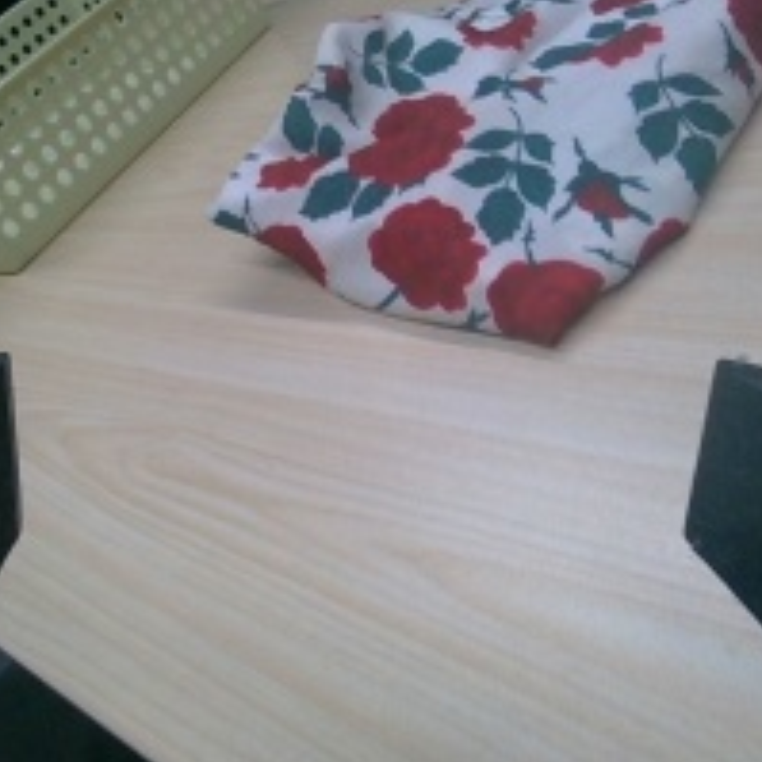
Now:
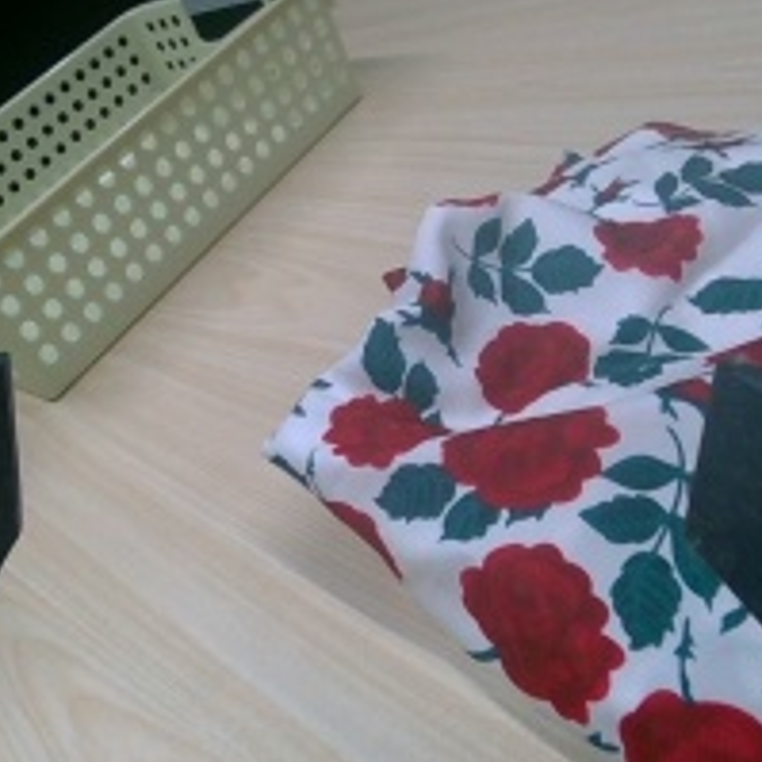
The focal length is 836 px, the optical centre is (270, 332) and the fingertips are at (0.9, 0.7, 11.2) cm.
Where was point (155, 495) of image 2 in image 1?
[118, 304]
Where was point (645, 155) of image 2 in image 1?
out of view
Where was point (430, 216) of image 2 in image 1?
[328, 30]
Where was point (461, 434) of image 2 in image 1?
[361, 149]
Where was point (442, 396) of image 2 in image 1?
[346, 146]
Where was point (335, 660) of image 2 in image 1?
[276, 348]
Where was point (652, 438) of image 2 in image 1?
[499, 116]
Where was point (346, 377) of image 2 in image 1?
[271, 146]
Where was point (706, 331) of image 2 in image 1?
[542, 72]
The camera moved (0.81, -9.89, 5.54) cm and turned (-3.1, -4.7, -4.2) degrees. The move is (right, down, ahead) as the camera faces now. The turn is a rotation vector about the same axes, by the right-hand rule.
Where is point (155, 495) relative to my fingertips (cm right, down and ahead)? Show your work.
In image 1: (118, 304)
Lens distortion: small
Without the rotation = (118, 304) rotated by (3.1, 4.7, 4.2) degrees = (192, 251)
Parallax in y = 251 - 495 = -244 px
Pixels from centre = 251 - 332 = -81 px
Depth = (focal length * move down - pixels from centre * move ahead) / parallax = (836 * (-9.89) - (-81) * 5.54) / (-244) = (-8268.04 - (-448.74)) / (-244) = -7819.3 / (-244) = 32.0 cm
Right of the camera = (x - centre x) * depth / focal length = (155 - 270) * 32.0 / 836 = -4.4 cm
Down from the camera = (y - centre y) * depth / focal length = (495 - 332) * 32.0 / 836 = 6.2 cm
From the fingertips = (right, down, depth) - fingertips = (-4.4, 6.2, 32.0) - (0.9, 0.7, 11.2) = (-5.3, 5.5, 20.8) cm
Is that point where the fingertips would close? no
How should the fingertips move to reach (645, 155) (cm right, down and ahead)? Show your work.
In image 1: out of view, so can't triangulate
Depth by eye: about 30.2 cm
Right of the camera = (x - centre x) * depth / focal length = (645 - 270) * 30.2 / 836 = 13.5 cm
Down from the camera = (y - centre y) * depth / focal length = (155 - 332) * 30.2 / 836 = -6.4 cm
From the fingertips = (right, down, depth) - fingertips = (13.5, -6.4, 30.2) - (0.9, 0.7, 11.2) = (12.6, -7.1, 19.0) cm
Is that point where the fingertips would close? no
